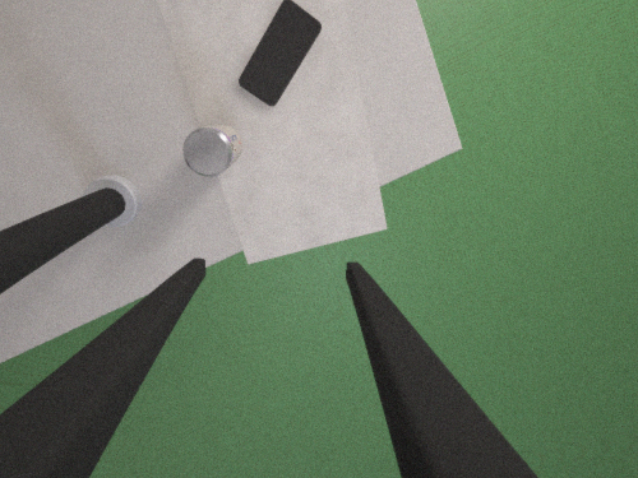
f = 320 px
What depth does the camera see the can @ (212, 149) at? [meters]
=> 0.409
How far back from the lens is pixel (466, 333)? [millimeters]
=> 1668
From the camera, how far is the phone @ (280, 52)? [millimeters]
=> 473
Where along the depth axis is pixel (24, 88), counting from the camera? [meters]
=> 0.458
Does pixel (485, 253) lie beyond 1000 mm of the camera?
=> yes
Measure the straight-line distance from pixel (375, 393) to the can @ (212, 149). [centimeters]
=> 168.8
